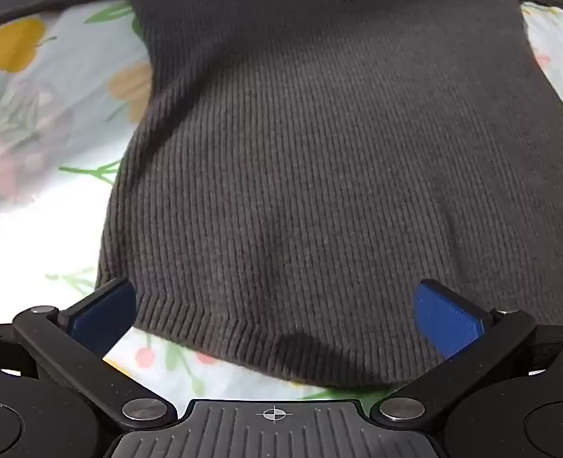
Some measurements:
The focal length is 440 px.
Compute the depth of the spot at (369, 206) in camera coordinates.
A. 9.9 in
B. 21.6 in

A. 9.9 in

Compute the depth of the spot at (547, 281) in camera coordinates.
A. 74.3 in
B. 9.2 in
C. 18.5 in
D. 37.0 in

B. 9.2 in

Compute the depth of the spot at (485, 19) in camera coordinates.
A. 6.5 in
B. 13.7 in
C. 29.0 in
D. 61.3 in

B. 13.7 in

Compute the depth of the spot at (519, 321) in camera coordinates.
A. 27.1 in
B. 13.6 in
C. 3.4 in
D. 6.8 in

C. 3.4 in

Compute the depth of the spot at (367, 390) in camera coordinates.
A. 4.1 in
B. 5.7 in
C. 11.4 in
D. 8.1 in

D. 8.1 in

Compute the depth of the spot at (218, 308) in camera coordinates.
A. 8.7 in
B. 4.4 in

A. 8.7 in

